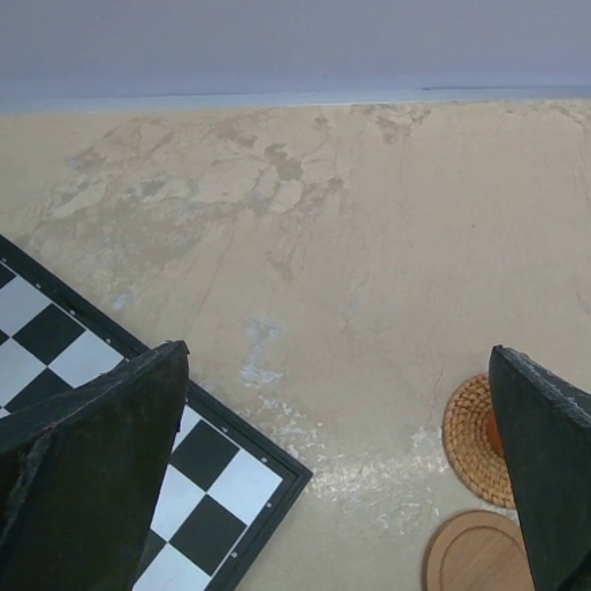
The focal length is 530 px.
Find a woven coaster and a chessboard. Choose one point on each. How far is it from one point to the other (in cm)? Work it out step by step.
Woven coaster: pixel (475, 463), depth ≈ 40.1 cm
Chessboard: pixel (15, 338), depth ≈ 36.8 cm
Offset across the image ≈ 34.7 cm
Depth offset = 40.1 - 36.8 = 3.3 cm
Straight-line distance = √(offset across the image² + depth offset²) = √(34.7² + 3.3²) = 34.9 cm
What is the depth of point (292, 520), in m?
0.365
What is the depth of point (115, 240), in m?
0.441
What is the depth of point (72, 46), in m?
0.476
